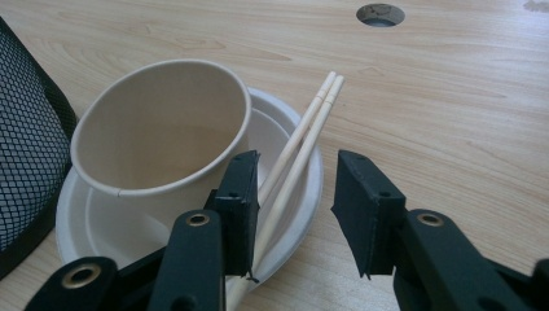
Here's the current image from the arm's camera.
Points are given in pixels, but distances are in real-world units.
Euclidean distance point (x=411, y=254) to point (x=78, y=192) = 16.5 cm
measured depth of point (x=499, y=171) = 18.0 cm
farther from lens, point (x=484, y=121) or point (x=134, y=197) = point (x=484, y=121)
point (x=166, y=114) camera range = 15.4 cm
